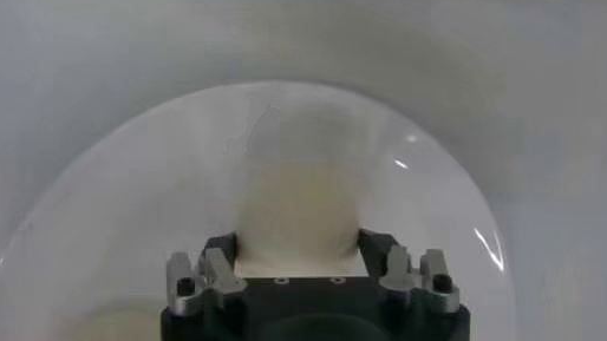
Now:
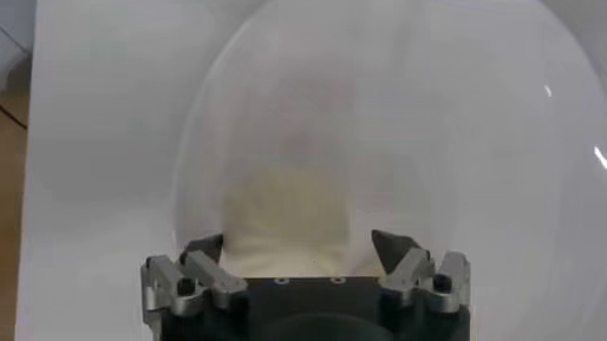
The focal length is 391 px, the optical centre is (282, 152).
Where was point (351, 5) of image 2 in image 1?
[208, 133]
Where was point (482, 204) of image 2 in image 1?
out of view
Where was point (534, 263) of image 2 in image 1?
out of view
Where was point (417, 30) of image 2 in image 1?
[290, 156]
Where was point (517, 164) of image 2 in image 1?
hidden
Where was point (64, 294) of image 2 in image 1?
out of view
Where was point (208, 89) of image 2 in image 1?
[30, 225]
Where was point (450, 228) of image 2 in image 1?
out of view
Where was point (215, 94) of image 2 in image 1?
[40, 230]
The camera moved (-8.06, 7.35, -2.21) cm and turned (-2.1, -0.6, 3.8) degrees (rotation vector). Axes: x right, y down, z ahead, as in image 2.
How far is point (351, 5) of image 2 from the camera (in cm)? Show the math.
Match in image 1: (208, 133)
Lens distortion: small
Without the rotation = (208, 133) rotated by (2.1, 0.6, -3.8) degrees = (210, 123)
Shift in x = 210 - 351 = -141 px
Pixels from centre = 210 - 282 = -72 px
Depth = (focal length * move right - pixels from centre * move ahead) / shift = (391 * (-8.06) - (-72) * (-2.21)) / (-141) = (-3151.46 - 159.12) / (-141) = -3310.58 / (-141) = 23.5 cm
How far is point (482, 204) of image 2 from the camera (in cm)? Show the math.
Match in image 1: out of view, so can't triangulate
Estimated depth: about 27.8 cm
